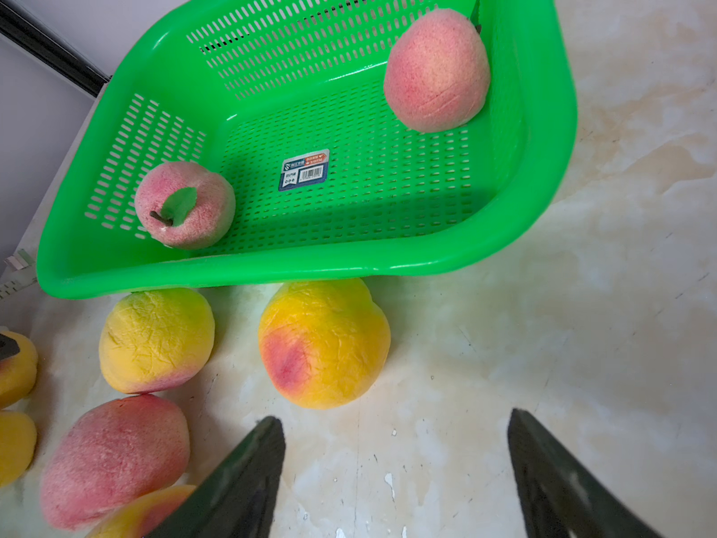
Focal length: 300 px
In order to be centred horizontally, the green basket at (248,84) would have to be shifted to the right.
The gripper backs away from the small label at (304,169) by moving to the right.
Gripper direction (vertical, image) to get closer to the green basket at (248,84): up.
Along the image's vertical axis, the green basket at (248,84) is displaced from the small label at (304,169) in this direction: up.
